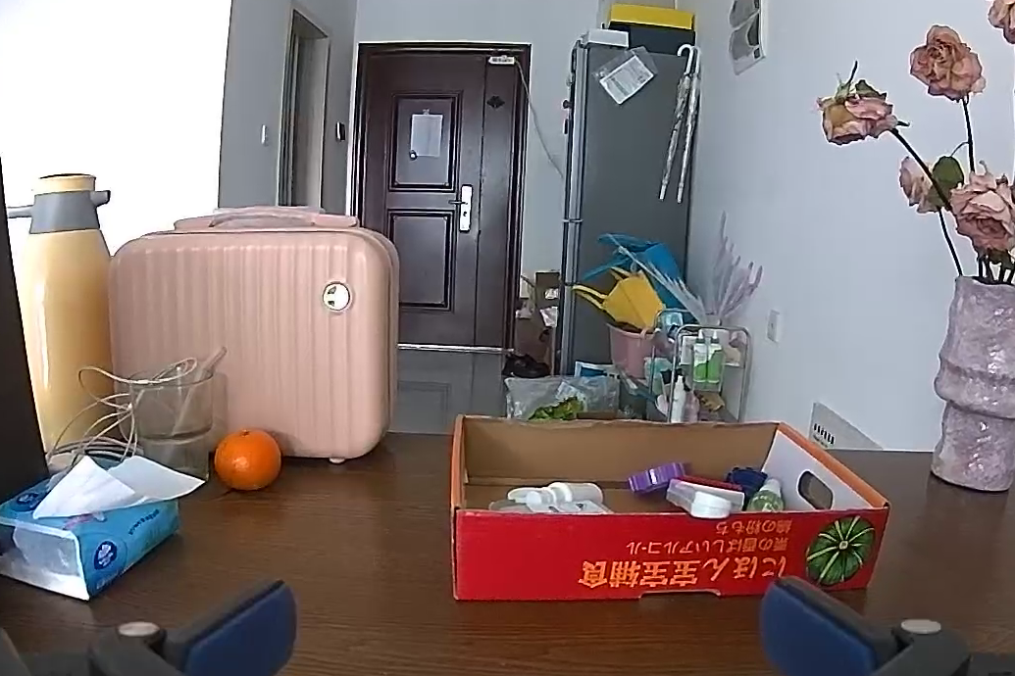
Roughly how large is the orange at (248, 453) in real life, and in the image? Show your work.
Physical size: about 5.8 cm
Edges: (248, 429), (248, 491)
Size in the image = 491 - 429 = 62 px
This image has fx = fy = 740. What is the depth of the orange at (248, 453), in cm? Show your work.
Depth = focal length * physical size / size in the image = 740 * 5.8 / 62 = 69.2 cm
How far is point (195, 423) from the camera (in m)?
0.673
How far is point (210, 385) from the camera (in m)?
0.688
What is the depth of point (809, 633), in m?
0.114
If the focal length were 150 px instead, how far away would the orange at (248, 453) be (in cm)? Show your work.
Depth = focal length * physical size / size in the image = 150 * 5.8 / 62 = 14.0 cm
